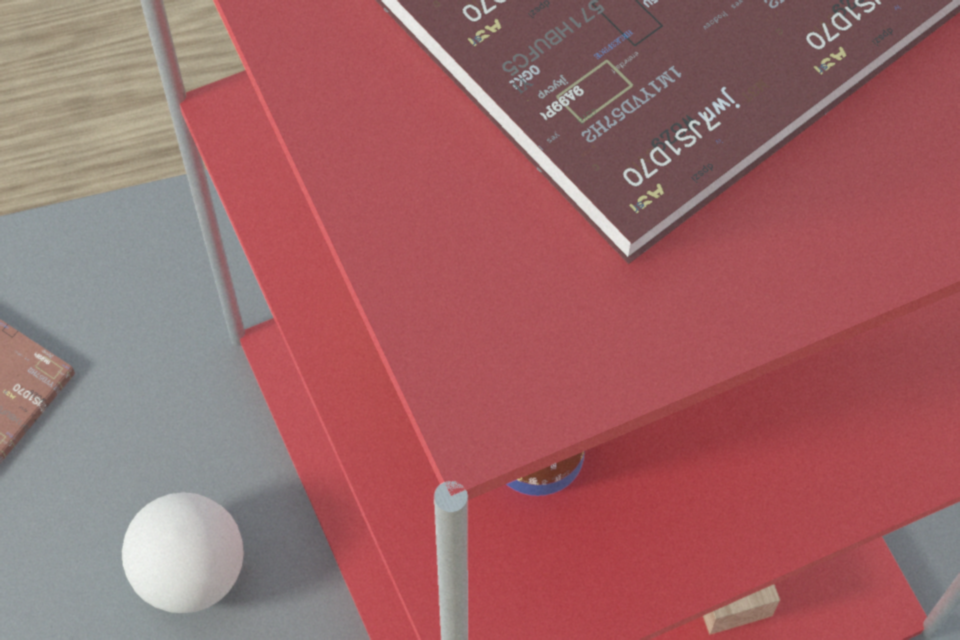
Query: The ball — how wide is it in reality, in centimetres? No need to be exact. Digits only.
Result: 7
